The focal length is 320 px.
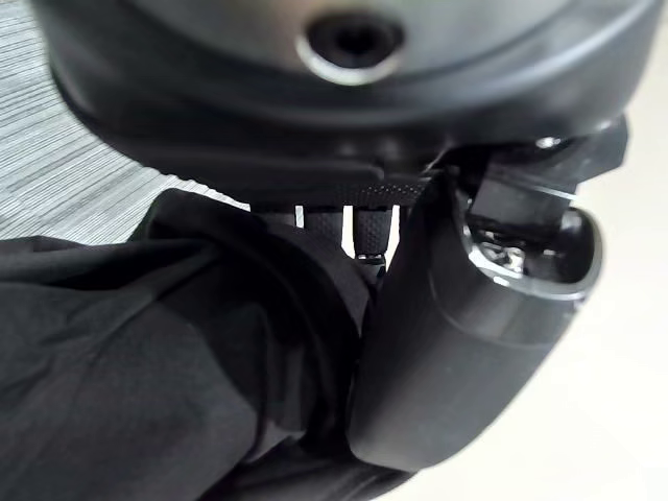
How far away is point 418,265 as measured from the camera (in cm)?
6.4

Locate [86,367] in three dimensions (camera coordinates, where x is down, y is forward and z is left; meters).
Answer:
(0.025, 0.074, 0.062)

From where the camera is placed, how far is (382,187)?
0.083 metres

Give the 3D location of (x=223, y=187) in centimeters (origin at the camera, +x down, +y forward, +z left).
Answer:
(-1.9, 8.0, 3.2)

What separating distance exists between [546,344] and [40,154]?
73.7cm

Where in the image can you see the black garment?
(157, 355)

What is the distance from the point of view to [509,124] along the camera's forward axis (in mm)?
57

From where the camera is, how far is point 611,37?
0.153 ft

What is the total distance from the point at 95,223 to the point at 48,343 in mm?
625

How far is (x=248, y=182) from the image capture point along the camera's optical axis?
0.076m

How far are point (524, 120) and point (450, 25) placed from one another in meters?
0.022

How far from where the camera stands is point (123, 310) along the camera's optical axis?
0.081 m

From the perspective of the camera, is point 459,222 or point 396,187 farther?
point 396,187

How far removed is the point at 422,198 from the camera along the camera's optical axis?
0.068m

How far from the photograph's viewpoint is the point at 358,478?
3.57 inches

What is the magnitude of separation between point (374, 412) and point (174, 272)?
6.5cm

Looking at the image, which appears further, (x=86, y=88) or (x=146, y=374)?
(x=146, y=374)

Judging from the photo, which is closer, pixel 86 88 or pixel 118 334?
pixel 86 88
